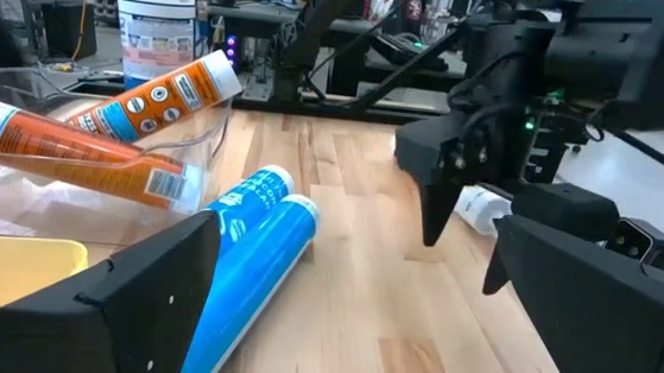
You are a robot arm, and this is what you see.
Query: Could you tell me the width of the orange label located at (x=140, y=177), in metres?
Result: 0.04
